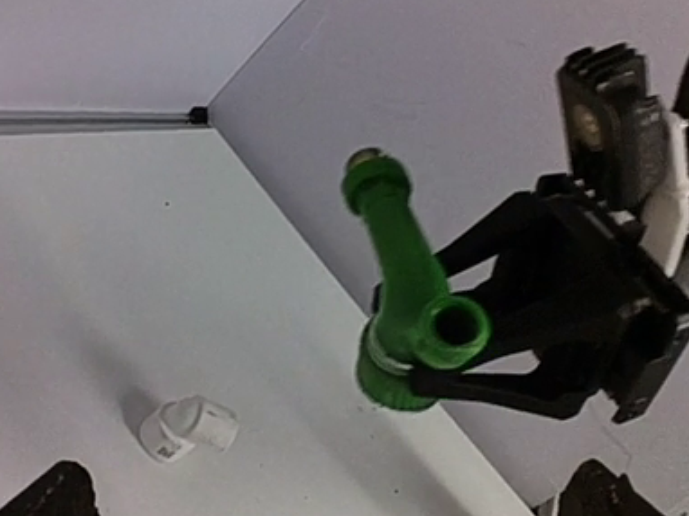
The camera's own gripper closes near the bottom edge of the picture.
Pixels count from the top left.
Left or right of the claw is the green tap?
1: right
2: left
1
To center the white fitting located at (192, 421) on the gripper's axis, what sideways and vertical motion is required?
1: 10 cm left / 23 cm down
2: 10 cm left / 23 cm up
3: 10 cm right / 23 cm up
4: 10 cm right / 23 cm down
1
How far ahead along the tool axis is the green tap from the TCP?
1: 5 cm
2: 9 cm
2
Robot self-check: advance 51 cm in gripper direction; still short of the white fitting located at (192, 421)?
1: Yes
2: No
2
